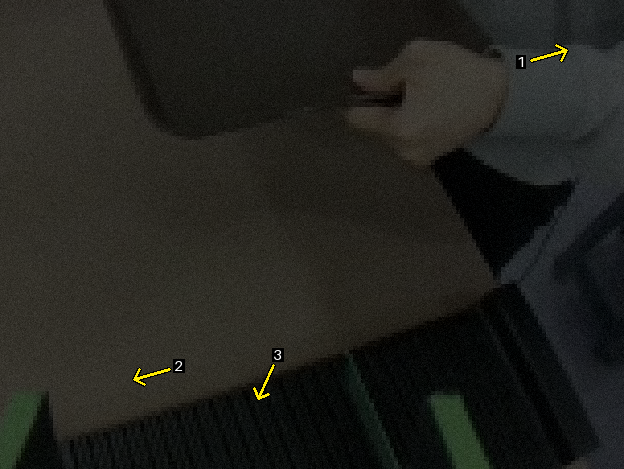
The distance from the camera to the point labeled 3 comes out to 576 mm.
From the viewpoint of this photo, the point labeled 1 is 505 mm away.
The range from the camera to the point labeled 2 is 594 mm.
